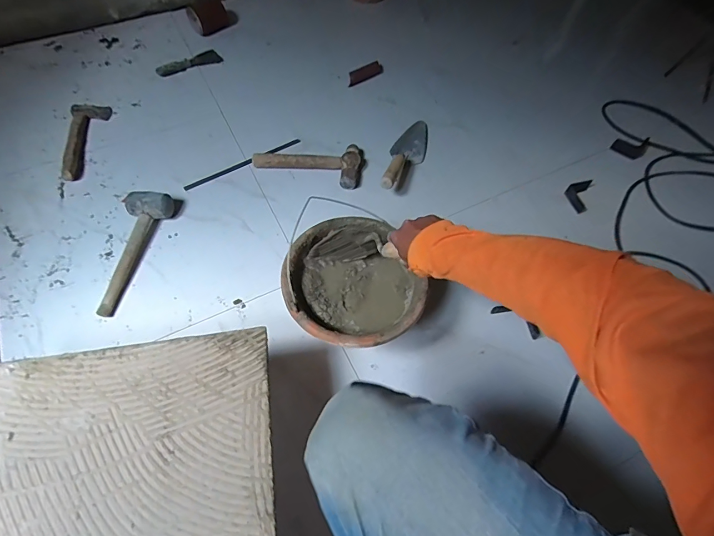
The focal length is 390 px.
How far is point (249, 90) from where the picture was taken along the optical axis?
4.089 ft

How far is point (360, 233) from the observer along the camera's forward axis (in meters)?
0.690

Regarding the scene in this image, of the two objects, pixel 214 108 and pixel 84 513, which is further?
pixel 214 108

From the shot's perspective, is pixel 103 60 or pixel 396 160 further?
pixel 103 60

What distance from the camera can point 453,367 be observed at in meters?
0.814

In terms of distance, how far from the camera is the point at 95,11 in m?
1.396

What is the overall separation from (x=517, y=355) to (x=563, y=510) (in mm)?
449

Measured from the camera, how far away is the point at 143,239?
0.923m

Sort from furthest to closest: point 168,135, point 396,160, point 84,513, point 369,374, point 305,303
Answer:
point 168,135 → point 396,160 → point 369,374 → point 305,303 → point 84,513

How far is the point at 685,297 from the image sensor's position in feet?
0.894

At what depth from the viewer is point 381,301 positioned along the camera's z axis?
72.9 centimetres

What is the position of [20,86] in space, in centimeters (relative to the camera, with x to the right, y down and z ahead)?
(-106.3, -57.4, 122.9)

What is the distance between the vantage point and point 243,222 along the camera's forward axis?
3.173 ft

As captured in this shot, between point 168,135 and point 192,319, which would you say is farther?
point 168,135

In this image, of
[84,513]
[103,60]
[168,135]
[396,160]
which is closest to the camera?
[84,513]

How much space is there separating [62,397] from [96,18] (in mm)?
1481

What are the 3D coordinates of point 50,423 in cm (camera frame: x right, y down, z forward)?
(-42.9, 21.8, 54.5)

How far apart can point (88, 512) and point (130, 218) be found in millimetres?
678

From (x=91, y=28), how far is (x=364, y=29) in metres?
1.005

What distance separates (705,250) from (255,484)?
130.7 centimetres

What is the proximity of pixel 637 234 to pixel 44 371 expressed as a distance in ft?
4.514

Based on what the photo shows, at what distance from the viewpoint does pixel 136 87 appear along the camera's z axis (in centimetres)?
123.2

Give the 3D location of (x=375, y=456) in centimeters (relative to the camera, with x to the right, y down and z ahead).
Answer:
(1.6, 16.7, 34.4)
